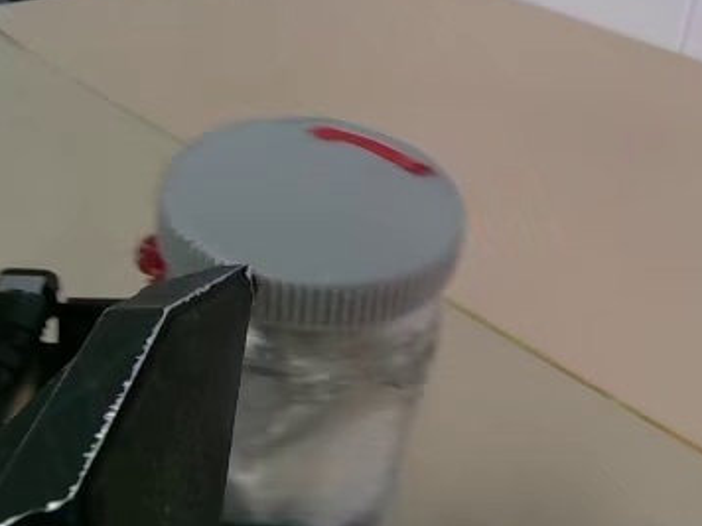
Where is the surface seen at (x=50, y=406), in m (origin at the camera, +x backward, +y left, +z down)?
(-0.068, 0.024, 0.012)

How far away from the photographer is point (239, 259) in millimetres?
116

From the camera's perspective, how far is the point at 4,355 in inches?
5.90

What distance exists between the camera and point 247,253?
0.117 metres

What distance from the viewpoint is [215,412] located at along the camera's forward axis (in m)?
0.089

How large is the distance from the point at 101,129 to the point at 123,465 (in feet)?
1.395

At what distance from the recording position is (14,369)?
0.149m

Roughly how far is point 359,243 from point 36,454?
0.065 meters

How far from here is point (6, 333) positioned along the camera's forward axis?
0.154 metres

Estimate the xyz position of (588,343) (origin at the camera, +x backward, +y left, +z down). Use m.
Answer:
(-0.322, -0.101, 0.034)

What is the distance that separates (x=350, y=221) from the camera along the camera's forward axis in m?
0.126

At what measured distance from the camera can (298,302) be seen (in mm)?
114

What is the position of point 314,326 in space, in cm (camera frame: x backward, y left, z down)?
(-11.7, 0.5, 0.9)

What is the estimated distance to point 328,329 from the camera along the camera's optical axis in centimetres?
11.8
